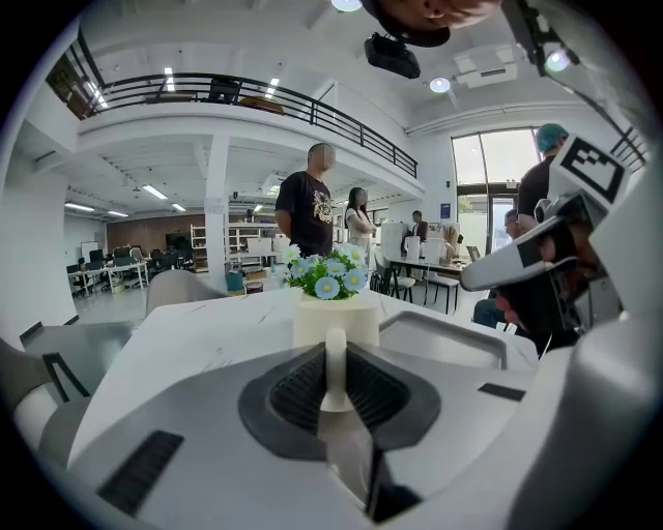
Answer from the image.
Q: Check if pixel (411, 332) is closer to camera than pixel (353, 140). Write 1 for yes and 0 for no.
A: 1
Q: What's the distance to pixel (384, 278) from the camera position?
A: Around 1.73 metres.
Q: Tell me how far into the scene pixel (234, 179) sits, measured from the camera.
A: Around 3.36 metres.
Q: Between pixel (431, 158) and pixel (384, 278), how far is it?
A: Around 5.13 metres.
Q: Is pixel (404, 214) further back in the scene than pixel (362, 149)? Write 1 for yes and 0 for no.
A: 1
